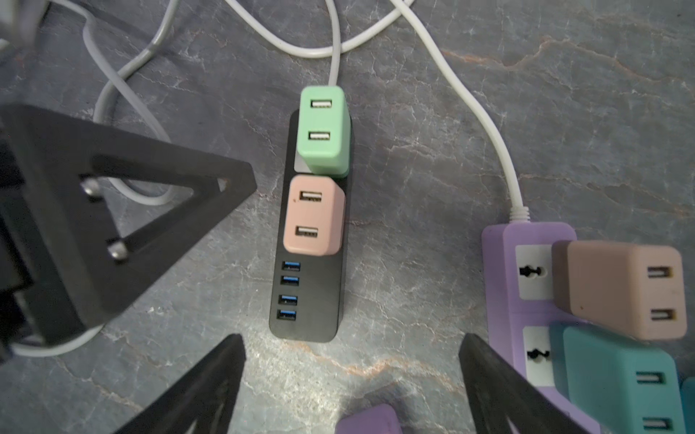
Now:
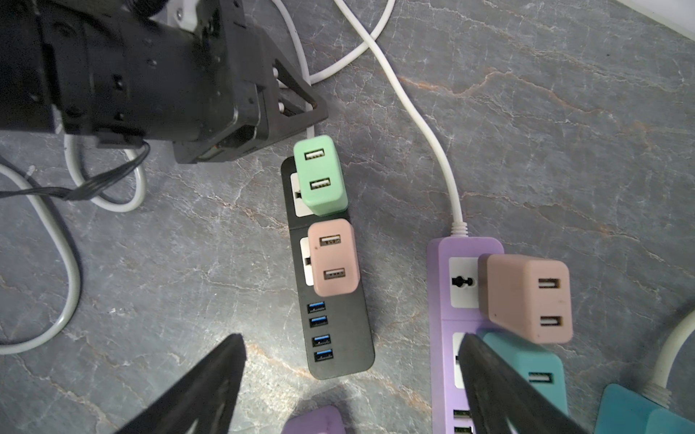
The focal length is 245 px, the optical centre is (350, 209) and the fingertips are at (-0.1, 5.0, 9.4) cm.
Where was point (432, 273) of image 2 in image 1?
[493, 263]
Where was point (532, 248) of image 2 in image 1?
[598, 232]
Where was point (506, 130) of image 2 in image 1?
[565, 105]
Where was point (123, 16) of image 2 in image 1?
out of view
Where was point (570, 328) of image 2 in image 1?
[684, 322]
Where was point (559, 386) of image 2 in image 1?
[671, 386]
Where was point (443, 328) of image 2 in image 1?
[511, 321]
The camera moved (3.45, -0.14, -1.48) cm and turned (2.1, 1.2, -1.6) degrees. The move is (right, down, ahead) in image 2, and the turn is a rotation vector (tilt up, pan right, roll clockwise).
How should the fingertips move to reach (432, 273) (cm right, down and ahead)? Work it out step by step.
Match in image 1: (493, 263)
Lens distortion: small
Corrected for the turn = (493, 263) rotated by (-2.1, -1.2, 1.6) degrees = (486, 276)
Disparity in x = 486 − 432 = 54 px
Pixels from centre = 486 − 350 = 136 px
Depth = (focal length × move right − pixels from centre × move ahead) ÷ disparity = (245 × 3.45 − 136 × (-1.48)) ÷ 54 = (845.25 − (-201.28)) ÷ 54 = 1046.53 ÷ 54 = 19.4 cm
Right of the camera ≈ 6.5 cm
Down from the camera ≈ 4.8 cm
Offset = (right, down, depth) − fingertips = (6.5, 4.8, 19.4) − (-0.1, 5.0, 9.4) = (6.6, -0.2, 10.0) cm
If I closed now, would that point be between the fingertips? no
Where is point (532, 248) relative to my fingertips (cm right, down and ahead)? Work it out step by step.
Match in image 1: (598, 232)
Lens distortion: small
Corrected for the turn = (598, 232) rotated by (-2.1, -1.2, 1.6) degrees = (588, 247)
Disparity in x = 588 − 532 = 56 px
Pixels from centre = 588 − 350 = 238 px
Depth = (focal length × move right − pixels from centre × move ahead) ÷ disparity = (245 × 3.45 − 238 × (-1.48)) ÷ 56 = (845.25 − (-352.24)) ÷ 56 = 1197.49 ÷ 56 = 21.4 cm
Right of the camera ≈ 15.9 cm
Down from the camera ≈ 3.2 cm
Offset = (right, down, depth) − fingertips = (15.9, 3.2, 21.4) − (-0.1, 5.0, 9.4) = (16.0, -1.8, 12.0) cm
If I closed now, would that point be between the fingertips? no
